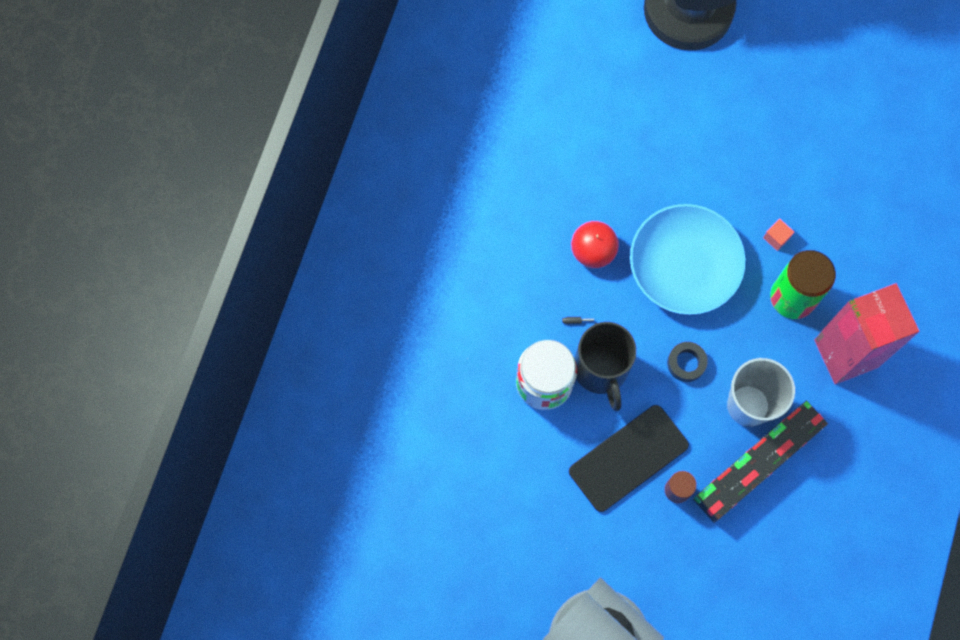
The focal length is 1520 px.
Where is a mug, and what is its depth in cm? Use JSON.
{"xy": [605, 360], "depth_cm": 211.5}
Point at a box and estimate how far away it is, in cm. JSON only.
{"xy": [760, 461], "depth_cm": 204.7}
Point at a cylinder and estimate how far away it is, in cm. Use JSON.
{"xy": [680, 487], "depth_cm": 202.0}
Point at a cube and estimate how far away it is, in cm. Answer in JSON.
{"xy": [778, 234], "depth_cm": 214.2}
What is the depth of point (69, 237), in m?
2.918
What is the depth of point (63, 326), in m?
2.872
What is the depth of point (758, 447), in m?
2.052
